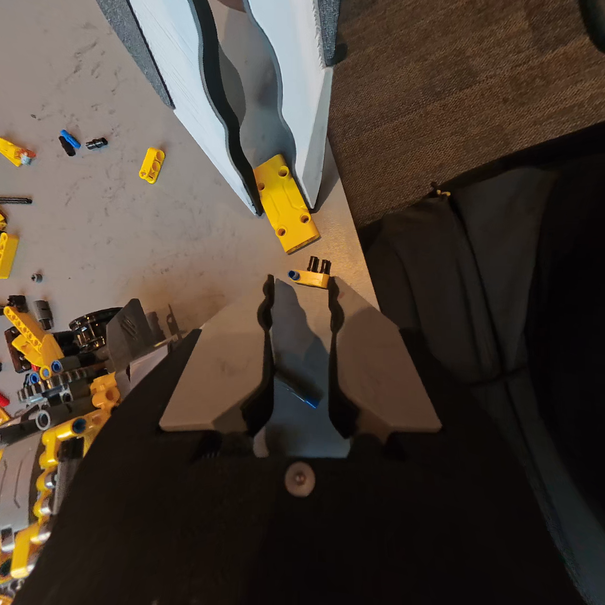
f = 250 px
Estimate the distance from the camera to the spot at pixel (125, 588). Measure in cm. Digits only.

3.8

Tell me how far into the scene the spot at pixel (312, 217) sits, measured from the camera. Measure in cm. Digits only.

15.2

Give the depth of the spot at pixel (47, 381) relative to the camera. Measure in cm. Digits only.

11.7

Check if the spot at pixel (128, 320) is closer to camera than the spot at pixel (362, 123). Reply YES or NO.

YES.

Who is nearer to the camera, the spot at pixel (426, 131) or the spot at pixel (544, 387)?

spot at pixel (544, 387)

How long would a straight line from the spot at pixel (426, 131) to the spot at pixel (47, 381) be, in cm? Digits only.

97.4

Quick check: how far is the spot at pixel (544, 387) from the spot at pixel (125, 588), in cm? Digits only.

26.3

